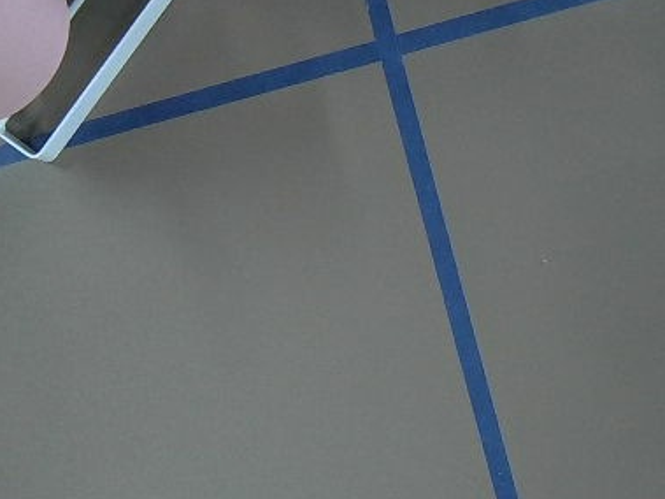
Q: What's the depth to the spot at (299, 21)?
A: 39.1 cm
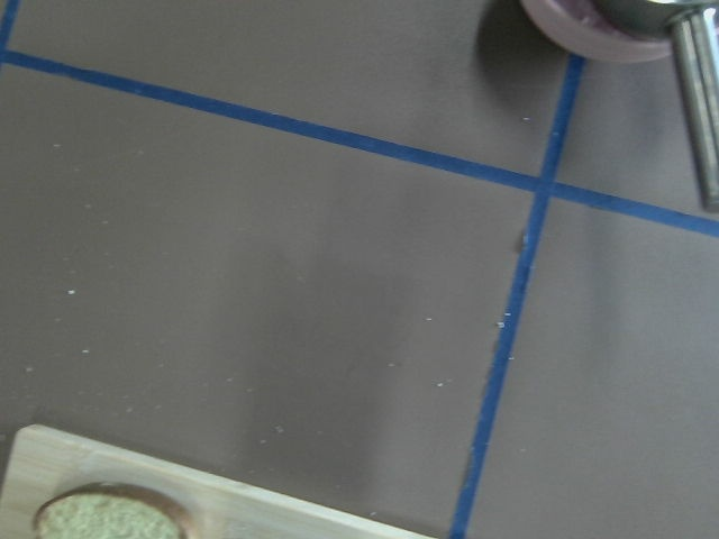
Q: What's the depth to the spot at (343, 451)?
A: 34.2 cm
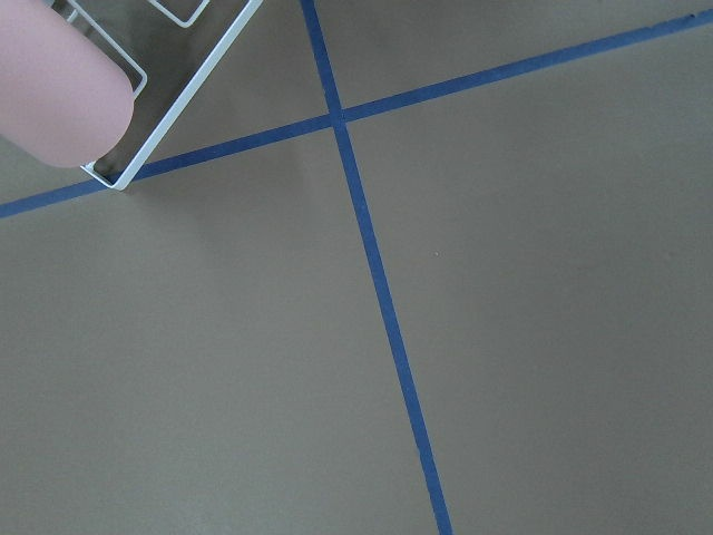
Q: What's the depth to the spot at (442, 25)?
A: 37.6 cm
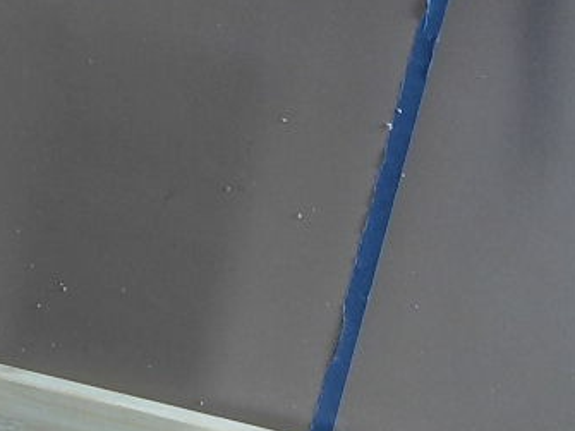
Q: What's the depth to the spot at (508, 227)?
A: 35.0 cm
